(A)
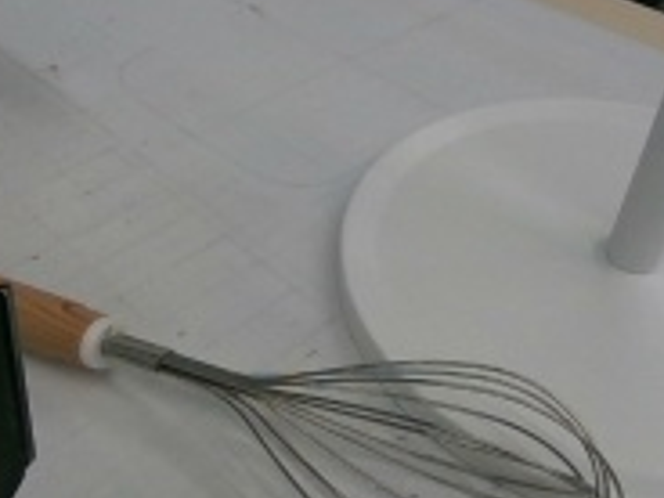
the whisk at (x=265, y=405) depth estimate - 239 mm
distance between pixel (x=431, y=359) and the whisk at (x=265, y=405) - 53 mm
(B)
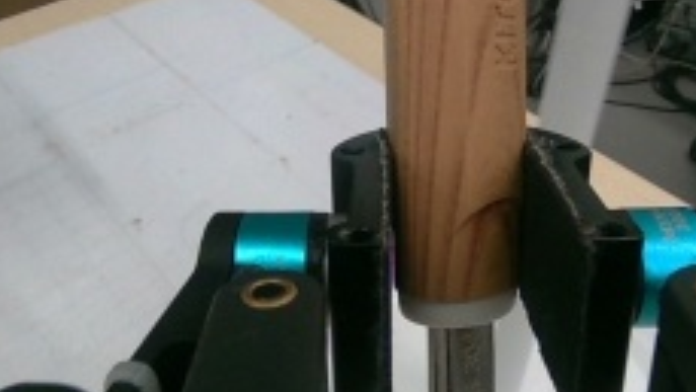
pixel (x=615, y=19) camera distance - 178 mm
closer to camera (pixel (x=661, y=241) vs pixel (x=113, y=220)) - pixel (x=661, y=241)
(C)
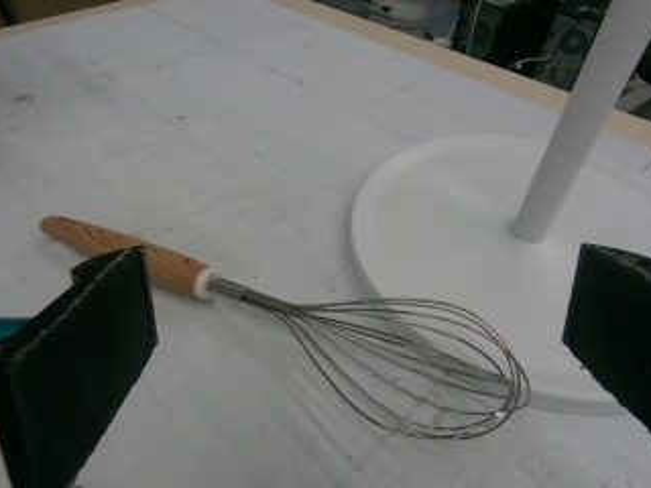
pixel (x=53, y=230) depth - 253 mm
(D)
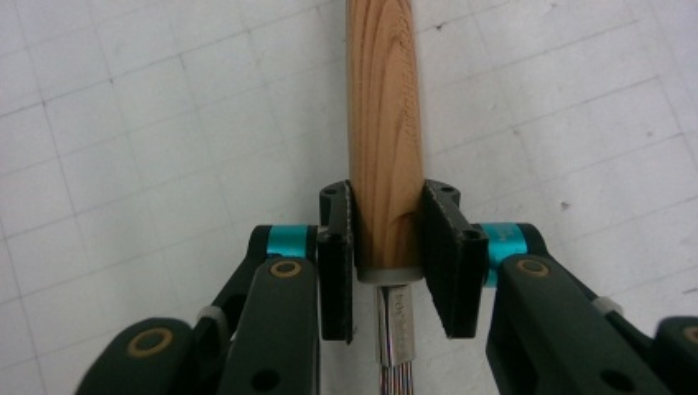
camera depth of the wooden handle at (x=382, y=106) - 86 mm
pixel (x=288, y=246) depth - 75 mm
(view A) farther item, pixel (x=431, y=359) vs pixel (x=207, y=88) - pixel (x=207, y=88)
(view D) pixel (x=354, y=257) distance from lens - 86 mm
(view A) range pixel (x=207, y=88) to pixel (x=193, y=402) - 188 mm
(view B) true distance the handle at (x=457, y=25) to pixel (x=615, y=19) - 111 mm
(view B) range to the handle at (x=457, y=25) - 89 mm
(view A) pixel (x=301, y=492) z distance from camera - 217 mm
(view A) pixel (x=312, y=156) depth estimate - 338 mm
